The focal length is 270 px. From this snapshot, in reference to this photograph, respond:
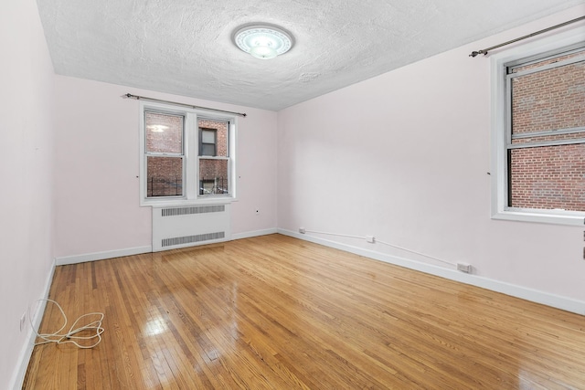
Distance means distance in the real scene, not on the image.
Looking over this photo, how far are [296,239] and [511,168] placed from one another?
3676 mm

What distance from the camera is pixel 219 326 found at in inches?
88.3

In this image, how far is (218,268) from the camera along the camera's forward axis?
149 inches

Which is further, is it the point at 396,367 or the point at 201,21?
the point at 201,21

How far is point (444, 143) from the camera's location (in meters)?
3.33

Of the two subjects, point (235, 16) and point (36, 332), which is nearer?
point (36, 332)

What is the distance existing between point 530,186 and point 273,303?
9.70 feet

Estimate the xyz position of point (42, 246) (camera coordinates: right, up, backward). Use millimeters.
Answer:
(-2523, -516, -2719)

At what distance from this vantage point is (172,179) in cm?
500

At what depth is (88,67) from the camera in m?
3.66

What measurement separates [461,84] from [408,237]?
78.8 inches

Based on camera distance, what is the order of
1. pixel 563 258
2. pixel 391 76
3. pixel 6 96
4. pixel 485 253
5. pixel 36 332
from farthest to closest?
pixel 391 76 > pixel 485 253 > pixel 563 258 > pixel 36 332 > pixel 6 96

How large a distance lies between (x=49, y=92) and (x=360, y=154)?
14.0 ft

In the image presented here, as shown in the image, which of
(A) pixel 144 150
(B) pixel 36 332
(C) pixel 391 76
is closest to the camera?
(B) pixel 36 332

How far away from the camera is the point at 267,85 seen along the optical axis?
14.5ft

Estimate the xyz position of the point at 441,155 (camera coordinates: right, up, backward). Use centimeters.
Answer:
(186, 49, -337)

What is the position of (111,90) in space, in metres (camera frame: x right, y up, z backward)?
(-2.86, 1.64, -4.25)

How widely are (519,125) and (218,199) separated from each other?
186 inches

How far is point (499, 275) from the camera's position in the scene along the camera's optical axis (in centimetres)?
291

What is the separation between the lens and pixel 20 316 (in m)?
1.76

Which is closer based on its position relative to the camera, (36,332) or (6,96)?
(6,96)

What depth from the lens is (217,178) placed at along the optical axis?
558cm

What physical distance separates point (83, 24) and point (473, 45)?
163 inches
